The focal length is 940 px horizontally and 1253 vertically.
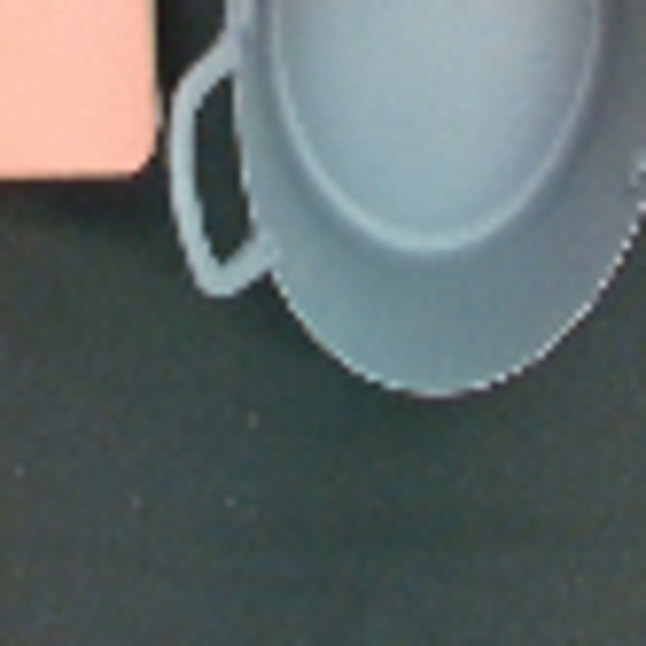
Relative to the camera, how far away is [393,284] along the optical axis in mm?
315

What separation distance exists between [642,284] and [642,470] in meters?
0.06

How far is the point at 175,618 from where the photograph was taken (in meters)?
0.38

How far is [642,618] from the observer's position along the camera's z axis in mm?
382

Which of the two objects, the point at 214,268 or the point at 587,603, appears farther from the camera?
the point at 587,603

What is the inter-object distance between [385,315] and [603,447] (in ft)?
0.36

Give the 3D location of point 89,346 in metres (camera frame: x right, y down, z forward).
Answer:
(-0.084, 0.006, 0.340)

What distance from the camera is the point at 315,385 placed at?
0.35 meters

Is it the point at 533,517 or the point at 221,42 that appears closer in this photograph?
the point at 221,42

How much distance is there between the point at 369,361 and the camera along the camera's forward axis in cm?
28.4

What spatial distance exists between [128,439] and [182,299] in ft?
0.15

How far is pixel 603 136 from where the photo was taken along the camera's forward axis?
29.9cm

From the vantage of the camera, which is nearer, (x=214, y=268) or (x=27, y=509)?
(x=214, y=268)

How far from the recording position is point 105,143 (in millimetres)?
269

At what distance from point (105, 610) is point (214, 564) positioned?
0.151ft

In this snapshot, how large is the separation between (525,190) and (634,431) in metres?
0.09

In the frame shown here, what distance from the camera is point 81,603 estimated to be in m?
0.37

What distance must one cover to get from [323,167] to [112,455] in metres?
0.12

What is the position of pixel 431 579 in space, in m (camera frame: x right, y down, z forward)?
(0.043, 0.077, 0.374)

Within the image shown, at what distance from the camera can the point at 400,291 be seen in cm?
31.2

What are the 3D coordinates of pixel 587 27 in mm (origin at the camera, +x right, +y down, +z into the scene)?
(85, -71, 308)
